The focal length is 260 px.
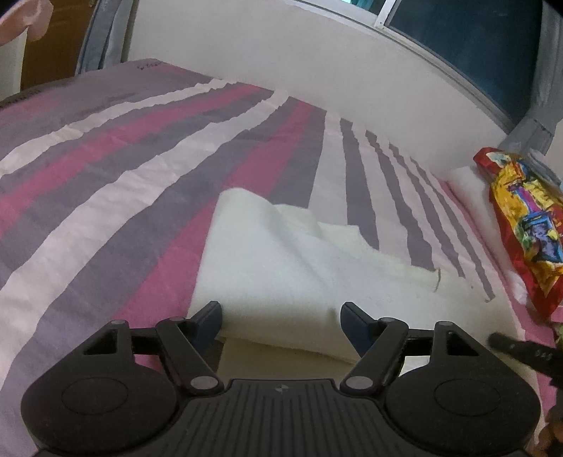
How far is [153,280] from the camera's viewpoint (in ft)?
0.568

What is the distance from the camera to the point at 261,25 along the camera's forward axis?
30.58 inches

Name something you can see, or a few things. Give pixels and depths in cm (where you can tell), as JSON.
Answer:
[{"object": "white cloth", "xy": [300, 268]}, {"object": "window", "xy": [459, 45]}, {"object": "striped bedsheet", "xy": [123, 183], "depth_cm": 24.3}]

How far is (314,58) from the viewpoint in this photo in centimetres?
83.1

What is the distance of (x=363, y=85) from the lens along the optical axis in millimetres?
857

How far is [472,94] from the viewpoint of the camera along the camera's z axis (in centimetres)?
79.5

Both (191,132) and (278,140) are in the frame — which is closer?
(191,132)

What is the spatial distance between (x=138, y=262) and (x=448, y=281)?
1.220ft

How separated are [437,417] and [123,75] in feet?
2.899

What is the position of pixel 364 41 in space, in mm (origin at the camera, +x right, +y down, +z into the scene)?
(302, -697, 762)

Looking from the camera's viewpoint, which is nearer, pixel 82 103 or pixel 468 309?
pixel 468 309

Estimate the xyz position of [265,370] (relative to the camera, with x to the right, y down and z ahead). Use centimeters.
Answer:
(-1.0, 8.8, 14.8)

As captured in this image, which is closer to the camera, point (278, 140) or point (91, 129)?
point (91, 129)

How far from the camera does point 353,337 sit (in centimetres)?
11.9

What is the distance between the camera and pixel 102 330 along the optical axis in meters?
0.078

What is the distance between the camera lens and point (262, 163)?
0.386 meters

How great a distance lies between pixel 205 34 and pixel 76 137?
827mm

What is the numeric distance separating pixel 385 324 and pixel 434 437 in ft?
0.226
